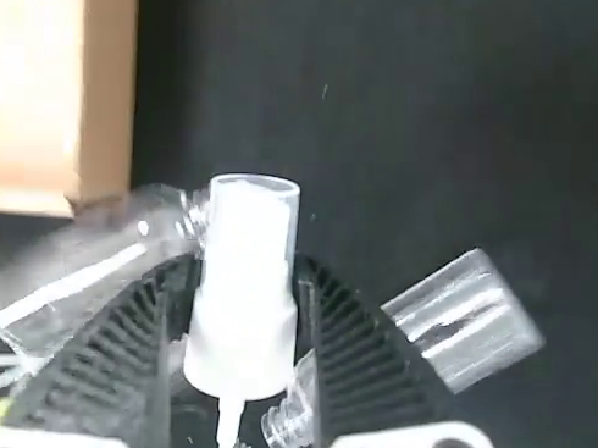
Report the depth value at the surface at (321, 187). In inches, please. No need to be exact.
9 inches.
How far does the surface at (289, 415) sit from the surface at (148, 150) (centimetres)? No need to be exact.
13 centimetres.
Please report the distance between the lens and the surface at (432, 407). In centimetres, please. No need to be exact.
9 centimetres.
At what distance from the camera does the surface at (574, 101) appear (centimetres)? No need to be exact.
21 centimetres.
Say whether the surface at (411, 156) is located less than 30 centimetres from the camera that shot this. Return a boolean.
True
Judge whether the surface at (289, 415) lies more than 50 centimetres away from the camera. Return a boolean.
False
